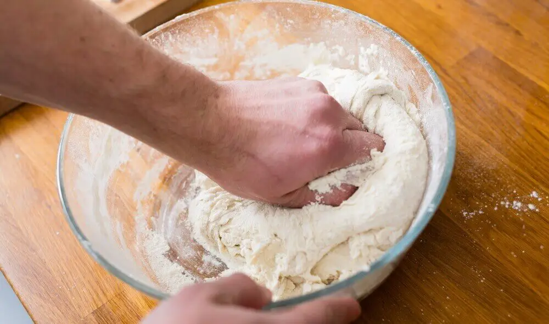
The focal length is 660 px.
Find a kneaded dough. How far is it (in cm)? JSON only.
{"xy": [317, 225], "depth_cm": 47.8}
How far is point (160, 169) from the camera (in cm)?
59.6
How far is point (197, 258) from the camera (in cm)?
53.8
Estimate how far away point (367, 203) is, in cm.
47.1
